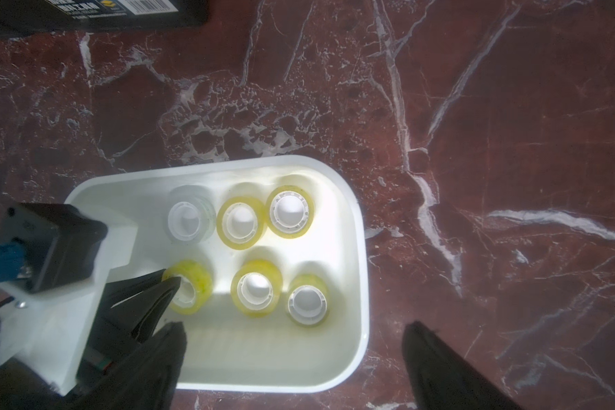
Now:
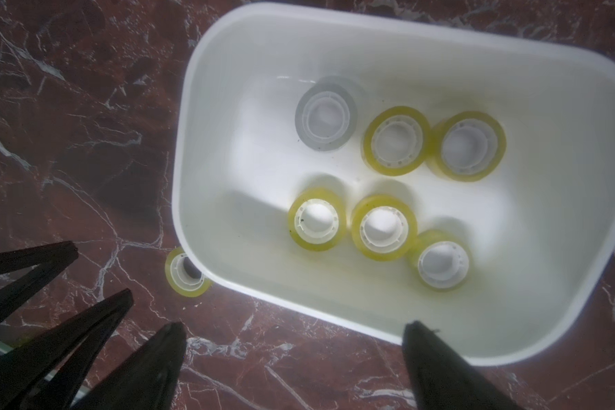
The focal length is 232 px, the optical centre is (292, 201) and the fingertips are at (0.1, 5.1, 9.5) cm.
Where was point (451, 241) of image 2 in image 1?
[307, 283]
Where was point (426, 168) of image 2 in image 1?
[271, 232]
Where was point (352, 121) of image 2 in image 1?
[205, 217]
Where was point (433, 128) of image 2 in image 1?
[264, 204]
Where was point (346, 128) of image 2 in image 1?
[201, 224]
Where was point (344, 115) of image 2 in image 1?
[198, 214]
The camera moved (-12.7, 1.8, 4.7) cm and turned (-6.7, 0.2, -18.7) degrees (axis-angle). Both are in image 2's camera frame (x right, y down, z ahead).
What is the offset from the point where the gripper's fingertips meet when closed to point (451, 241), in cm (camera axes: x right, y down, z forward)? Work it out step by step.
In image 1: (307, 283)
Lens distortion: small
With the camera's turn undone = (307, 283) rotated by (6.7, -0.2, 18.7) degrees = (284, 254)
Shift in x = 284 - 451 = -167 px
Pixels from centre = 284 - 292 = -8 px
Depth = (focal length * move right - pixels from centre * move ahead) / shift = (232 * (-12.7) - (-8) * 4.7) / (-167) = (-2946.4 - (-37.6)) / (-167) = -2908.8 / (-167) = 17.4 cm
Right of the camera: about 12.0 cm
Down from the camera: about 2.8 cm
Offset = (right, down, depth) - fingertips = (12.0, 2.8, 17.4) - (0.1, 5.1, 9.5) = (11.9, -2.3, 7.9) cm
Would closing now pinch that exact spot? no
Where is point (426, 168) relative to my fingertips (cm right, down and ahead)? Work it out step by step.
In image 1: (271, 232)
Lens distortion: small
With the camera's turn undone = (271, 232) rotated by (6.7, -0.2, 18.7) degrees = (266, 197)
Shift in x = 266 - 426 = -160 px
Pixels from centre = 266 - 292 = -26 px
Depth = (focal length * move right - pixels from centre * move ahead) / shift = (232 * (-12.7) - (-26) * 4.7) / (-160) = (-2946.4 - (-122.2)) / (-160) = -2824.2 / (-160) = 17.7 cm
Right of the camera: about 10.2 cm
Down from the camera: about -2.3 cm
Offset = (right, down, depth) - fingertips = (10.2, -2.3, 17.7) - (0.1, 5.1, 9.5) = (10.1, -7.4, 8.2) cm
Would closing now pinch that exact spot? no
